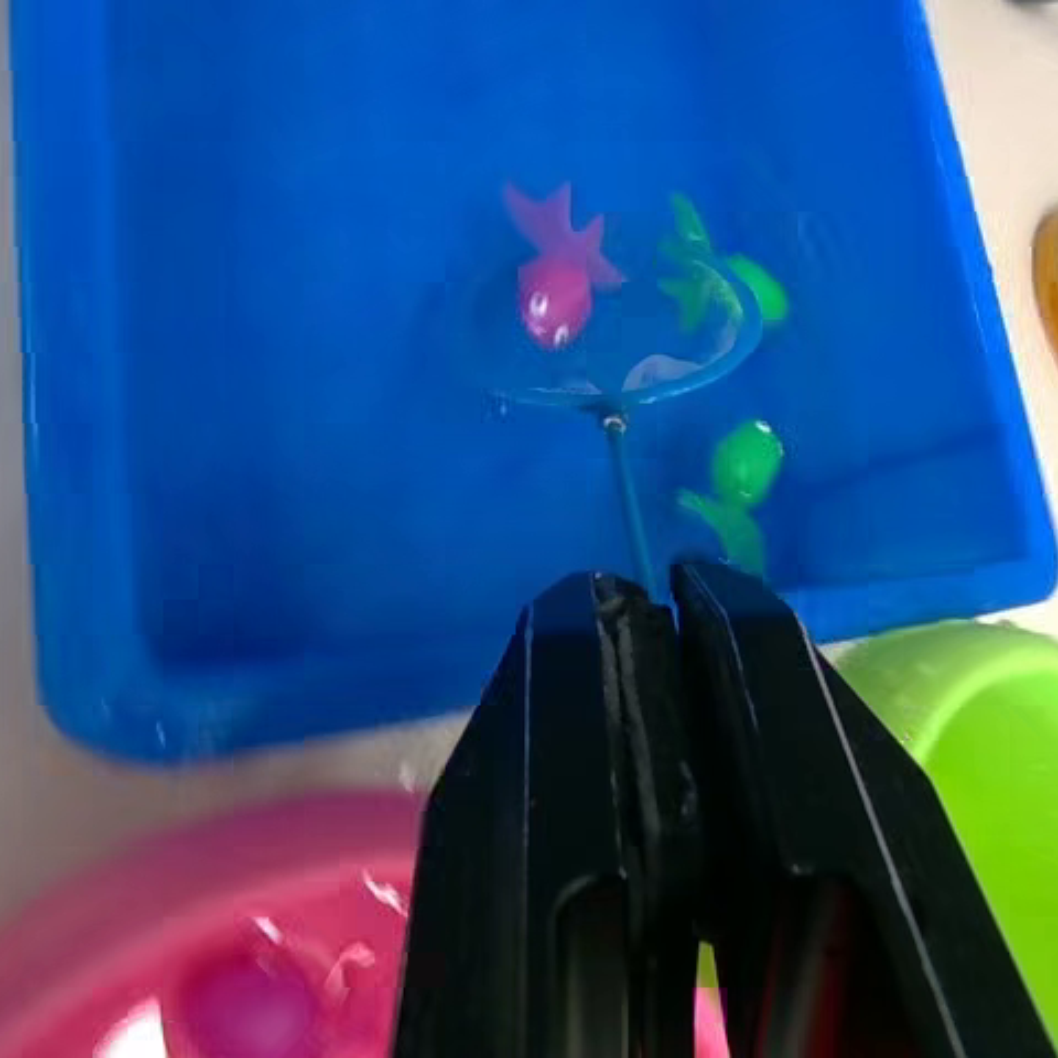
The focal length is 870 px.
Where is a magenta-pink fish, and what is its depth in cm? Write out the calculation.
Position in the image: (569, 265)
Edges: (520, 269), (605, 258)
Apparent size = √((605 − 520)² + (269 − 258)²) = 86 px
Physical size ≈ 2.1 cm
Depth = focal length × physical size ÷ apparent size = 870 × 2.1 ÷ 86 = 21.2 cm
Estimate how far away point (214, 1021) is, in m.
0.135
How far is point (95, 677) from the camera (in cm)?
10.7
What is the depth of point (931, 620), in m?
0.174
